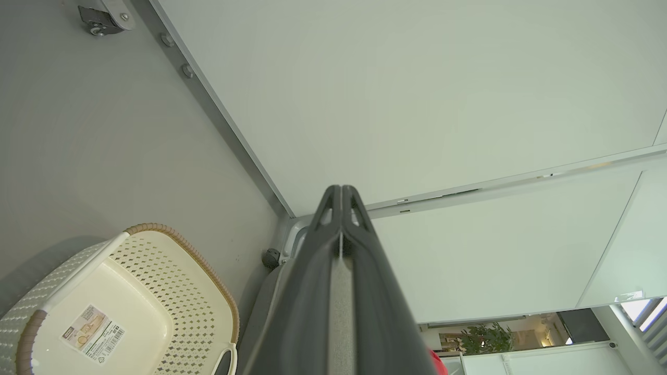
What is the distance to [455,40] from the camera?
1.821ft

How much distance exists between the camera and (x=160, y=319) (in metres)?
0.47

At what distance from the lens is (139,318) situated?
43.4cm

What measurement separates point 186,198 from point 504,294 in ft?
4.40

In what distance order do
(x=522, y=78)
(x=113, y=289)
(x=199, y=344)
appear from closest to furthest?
(x=113, y=289)
(x=199, y=344)
(x=522, y=78)

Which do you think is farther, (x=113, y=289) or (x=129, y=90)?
(x=129, y=90)

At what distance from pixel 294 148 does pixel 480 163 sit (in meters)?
0.55

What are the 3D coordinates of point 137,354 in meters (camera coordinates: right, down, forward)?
(-0.336, 0.299, 0.417)

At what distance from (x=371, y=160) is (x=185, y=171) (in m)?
0.50

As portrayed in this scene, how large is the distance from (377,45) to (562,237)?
94.9cm

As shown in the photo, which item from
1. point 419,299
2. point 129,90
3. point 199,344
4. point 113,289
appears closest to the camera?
point 113,289

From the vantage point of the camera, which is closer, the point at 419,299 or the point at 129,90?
the point at 129,90

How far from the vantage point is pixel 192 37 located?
58.4 cm

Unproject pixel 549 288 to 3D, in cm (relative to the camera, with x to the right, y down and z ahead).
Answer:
(95.8, 47.9, 109.5)

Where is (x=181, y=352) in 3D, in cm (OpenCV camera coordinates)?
(-27.7, 31.4, 44.9)

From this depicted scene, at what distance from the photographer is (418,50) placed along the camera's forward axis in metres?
0.57

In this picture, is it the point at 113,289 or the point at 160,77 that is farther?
the point at 160,77

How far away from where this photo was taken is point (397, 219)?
90.6 centimetres

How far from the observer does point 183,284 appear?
0.45 meters

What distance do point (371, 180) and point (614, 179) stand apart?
737 mm

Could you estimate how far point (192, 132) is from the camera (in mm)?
663

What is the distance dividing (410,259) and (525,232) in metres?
0.42

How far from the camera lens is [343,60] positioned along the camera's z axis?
0.60 meters
